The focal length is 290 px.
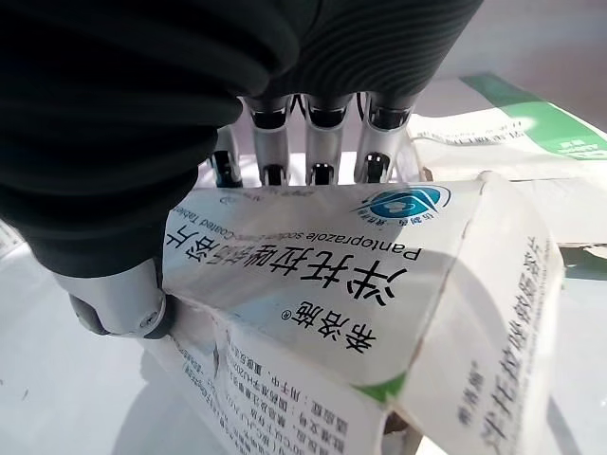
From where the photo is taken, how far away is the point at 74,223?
0.136 ft

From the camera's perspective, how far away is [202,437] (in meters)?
0.091
